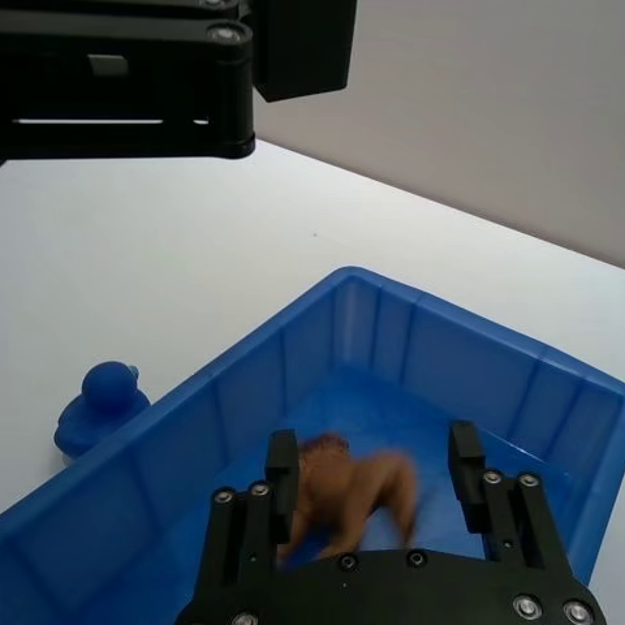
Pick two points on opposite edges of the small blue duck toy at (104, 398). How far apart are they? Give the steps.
True span ~ 5.3 cm
Endpoints: (55, 435), (139, 373)
Span in the image = sqrt((139 - 55)**2 + (435 - 373)**2) = 104 px
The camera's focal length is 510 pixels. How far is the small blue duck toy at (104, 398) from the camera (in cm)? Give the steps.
Distance from the camera = focal length * true span / span in the image = 510 * 5.3 / 104 = 26.0 cm
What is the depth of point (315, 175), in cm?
57.9
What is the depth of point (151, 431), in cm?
21.4
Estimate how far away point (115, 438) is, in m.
0.207
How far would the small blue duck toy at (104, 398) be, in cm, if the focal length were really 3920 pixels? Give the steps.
Distance from the camera = focal length * true span / span in the image = 3920 * 5.3 / 104 = 199.8 cm
